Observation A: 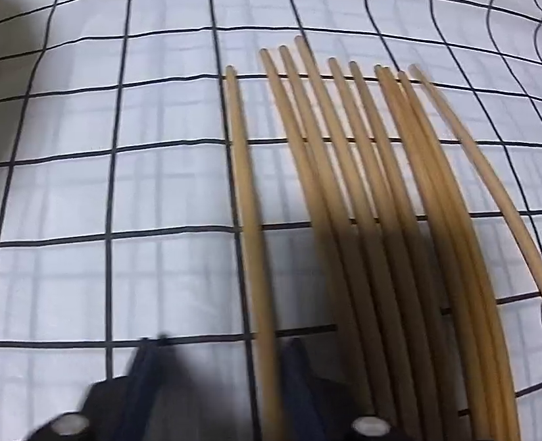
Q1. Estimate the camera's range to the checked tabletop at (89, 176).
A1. About 5.8 inches from the camera.

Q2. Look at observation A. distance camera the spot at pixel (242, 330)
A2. 5.1 inches or so.

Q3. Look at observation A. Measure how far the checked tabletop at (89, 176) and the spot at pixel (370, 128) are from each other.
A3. Roughly 4.8 inches in a straight line.

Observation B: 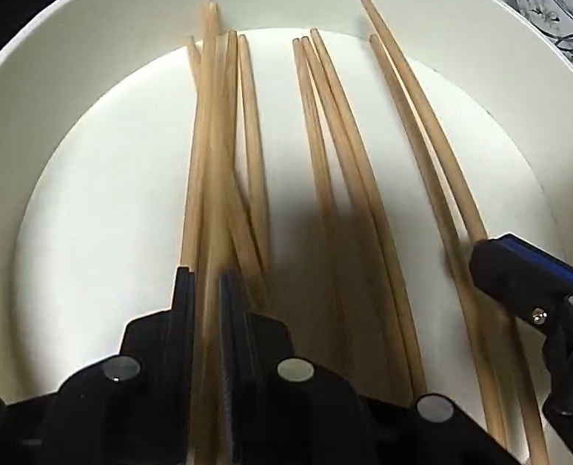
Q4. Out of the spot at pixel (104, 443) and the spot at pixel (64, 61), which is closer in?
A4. The spot at pixel (104, 443) is nearer the lens.

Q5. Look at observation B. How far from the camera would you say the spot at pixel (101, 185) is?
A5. Approximately 7.0 inches.

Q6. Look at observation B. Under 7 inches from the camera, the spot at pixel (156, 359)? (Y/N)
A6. Y

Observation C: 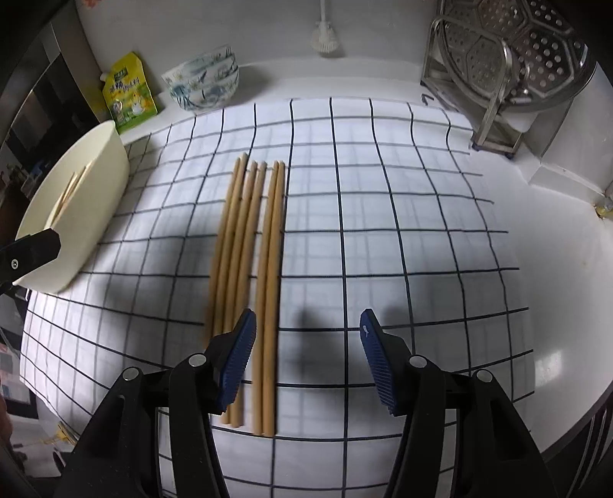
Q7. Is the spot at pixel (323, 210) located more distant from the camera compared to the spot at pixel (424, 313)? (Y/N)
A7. Y

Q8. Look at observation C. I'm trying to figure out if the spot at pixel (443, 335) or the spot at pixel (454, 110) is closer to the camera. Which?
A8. The spot at pixel (443, 335) sits closer.

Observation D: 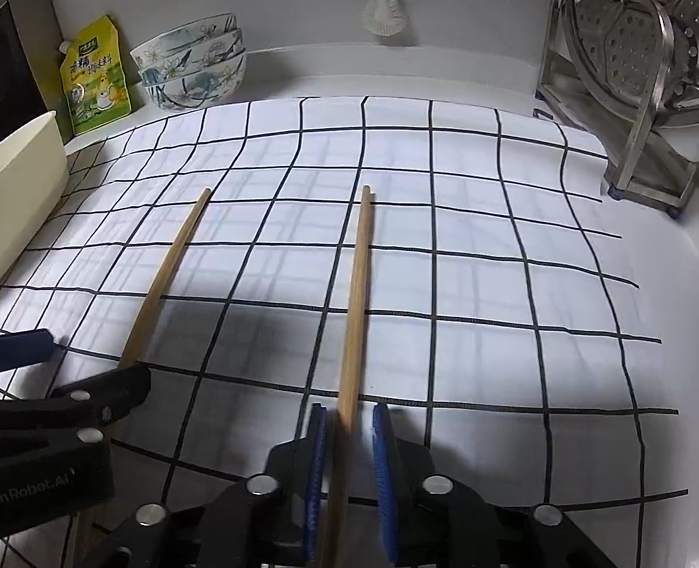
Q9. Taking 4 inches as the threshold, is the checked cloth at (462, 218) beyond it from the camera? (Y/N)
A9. Y

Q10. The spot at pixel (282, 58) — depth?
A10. It's 14.9 inches away.

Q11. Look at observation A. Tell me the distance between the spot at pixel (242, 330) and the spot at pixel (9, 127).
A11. About 5.5 inches apart.

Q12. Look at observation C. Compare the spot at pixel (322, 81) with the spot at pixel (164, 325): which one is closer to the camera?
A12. The spot at pixel (164, 325), it seems.

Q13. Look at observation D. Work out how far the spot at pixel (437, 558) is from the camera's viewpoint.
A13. The depth is 2.3 inches.

